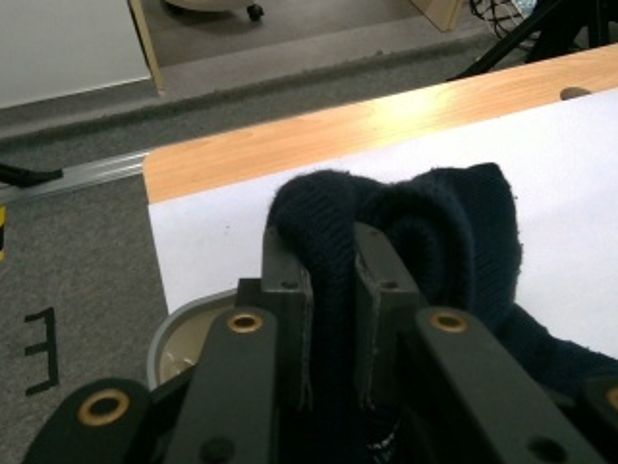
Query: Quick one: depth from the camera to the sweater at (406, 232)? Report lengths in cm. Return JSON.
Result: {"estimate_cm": 12.5}
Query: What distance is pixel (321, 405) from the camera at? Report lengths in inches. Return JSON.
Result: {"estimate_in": 3.6}
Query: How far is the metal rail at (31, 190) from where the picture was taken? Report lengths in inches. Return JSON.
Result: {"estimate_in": 45.0}
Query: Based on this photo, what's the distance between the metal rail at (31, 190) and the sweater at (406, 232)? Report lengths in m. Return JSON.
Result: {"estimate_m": 1.320}
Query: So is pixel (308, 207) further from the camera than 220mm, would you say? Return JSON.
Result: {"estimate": false}
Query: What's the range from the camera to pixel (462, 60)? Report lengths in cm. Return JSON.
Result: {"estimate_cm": 163.8}
